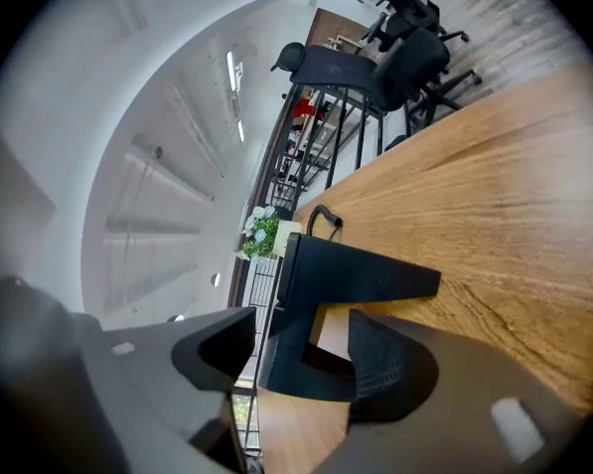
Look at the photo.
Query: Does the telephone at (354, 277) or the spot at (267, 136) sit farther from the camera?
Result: the spot at (267, 136)
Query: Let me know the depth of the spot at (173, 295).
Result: 4.07 m
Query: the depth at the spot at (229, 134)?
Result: 4.75 m
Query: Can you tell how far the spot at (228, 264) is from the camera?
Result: 6.28 m
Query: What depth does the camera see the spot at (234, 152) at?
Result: 5.49 m
